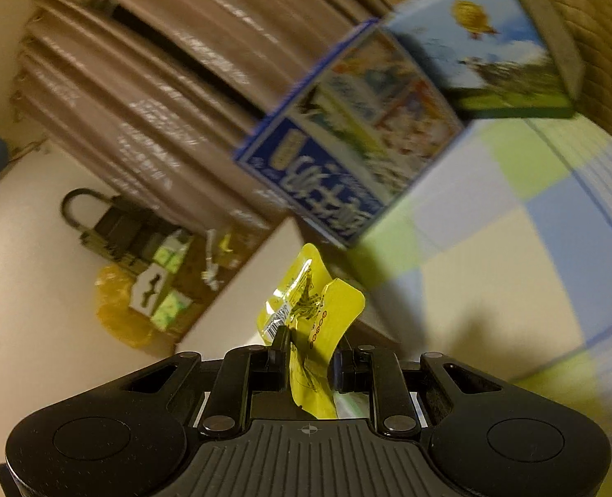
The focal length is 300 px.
Out of the surface at (151, 217) and the surface at (213, 76), the one further from the camera is the surface at (151, 217).
The camera is separated from the surface at (335, 202) by 0.45 meters.
Along the optical axis, the surface at (151, 166) lies beyond the surface at (228, 398) by 1.62 meters.
The surface at (151, 166) and the surface at (175, 315) are 0.98 meters apart.
The estimated depth of the surface at (152, 110) from the camera is 1.39 meters.
In this image, the depth of the surface at (175, 315) is roughly 1.25 meters.
